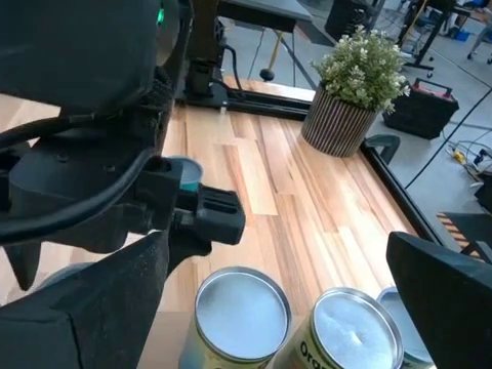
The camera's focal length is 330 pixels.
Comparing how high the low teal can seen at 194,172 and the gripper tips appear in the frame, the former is higher.
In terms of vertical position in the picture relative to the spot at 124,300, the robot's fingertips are further up.
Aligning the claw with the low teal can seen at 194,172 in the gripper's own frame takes 98 mm left and 99 mm down.
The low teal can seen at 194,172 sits 405 mm from the gripper's fingertips.
